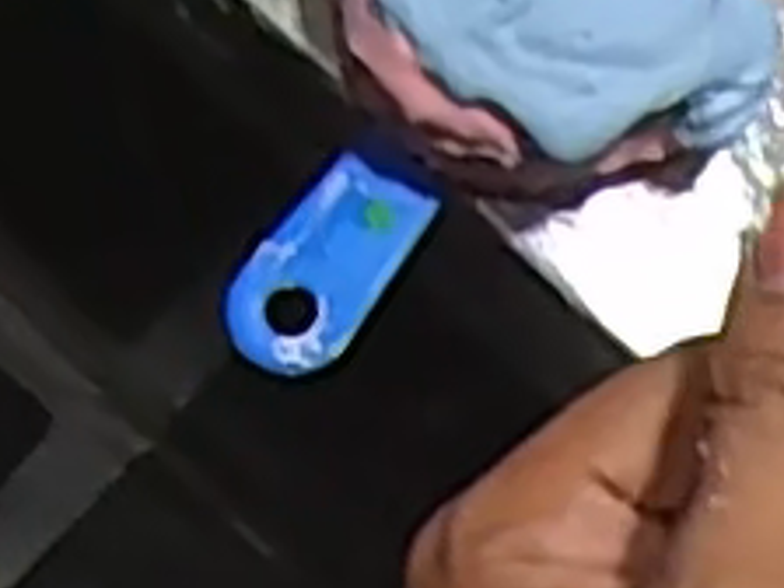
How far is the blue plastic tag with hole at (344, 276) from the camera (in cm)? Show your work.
Opposite edges: (395, 157), (254, 367)
Physical span ~ 4.4 cm
Apparent span = sqrt((395 - 254)**2 + (367 - 157)**2) = 253 px
Focal length ~ 2050 px
Depth = focal length * physical span / apparent span = 2050 * 4.4 / 253 = 35.7 cm
